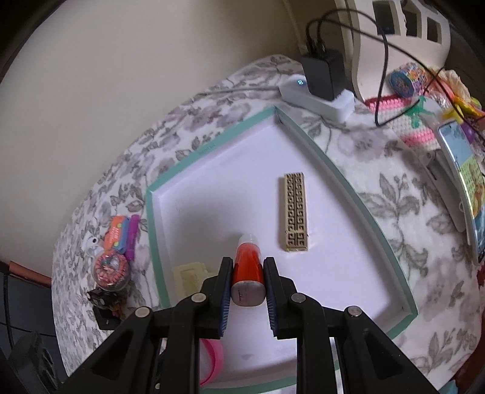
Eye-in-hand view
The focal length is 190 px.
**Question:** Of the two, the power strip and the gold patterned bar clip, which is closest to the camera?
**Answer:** The gold patterned bar clip.

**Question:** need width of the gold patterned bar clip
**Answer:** About 2.0 centimetres.

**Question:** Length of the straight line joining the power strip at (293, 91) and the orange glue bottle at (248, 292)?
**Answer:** About 27.0 centimetres.

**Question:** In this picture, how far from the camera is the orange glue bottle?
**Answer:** About 9.8 centimetres.

